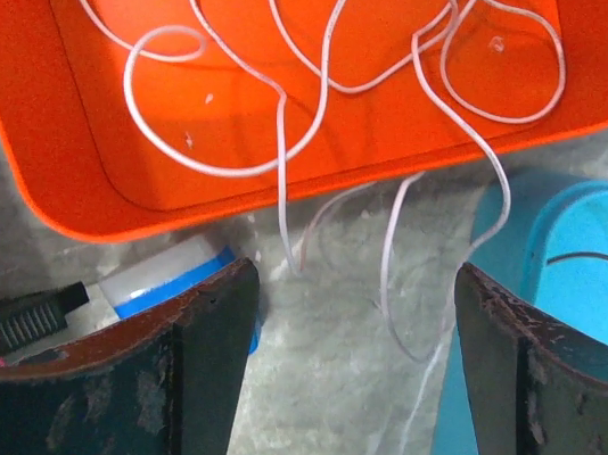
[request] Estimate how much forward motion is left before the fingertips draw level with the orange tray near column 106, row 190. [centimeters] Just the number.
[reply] 3.5
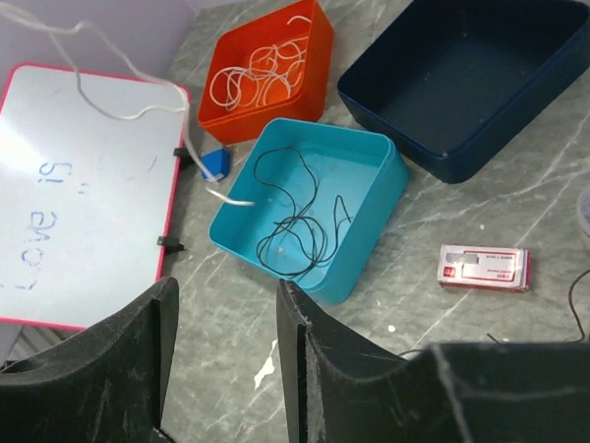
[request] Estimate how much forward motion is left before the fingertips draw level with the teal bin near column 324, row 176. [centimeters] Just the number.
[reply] 32.1
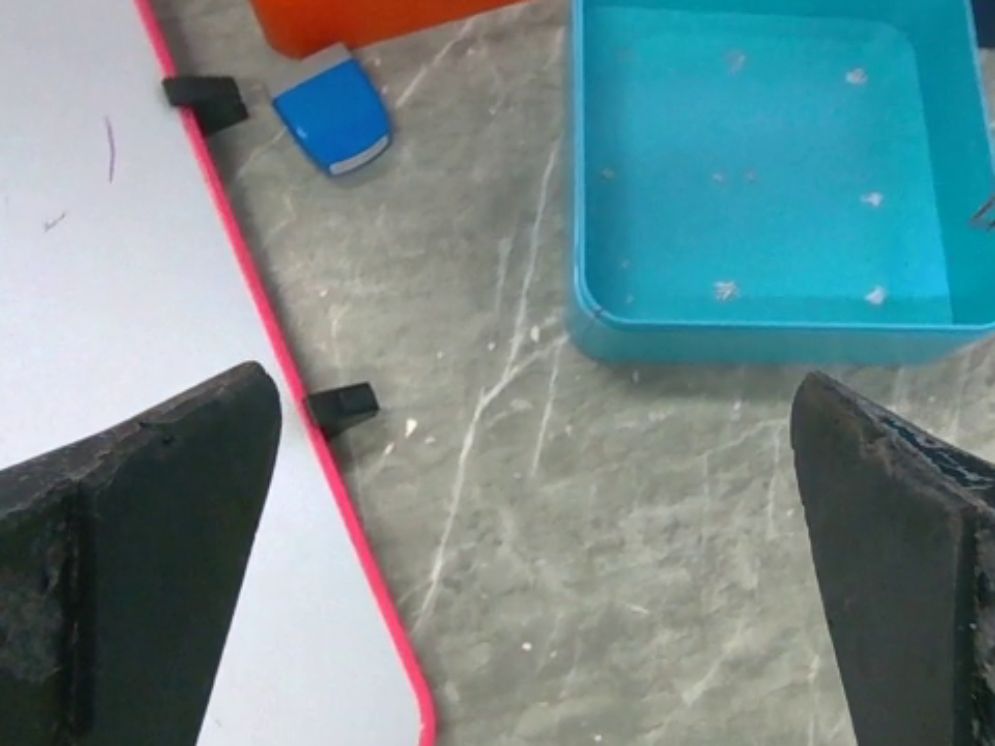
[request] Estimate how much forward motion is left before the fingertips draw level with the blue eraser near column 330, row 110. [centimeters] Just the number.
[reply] 23.0
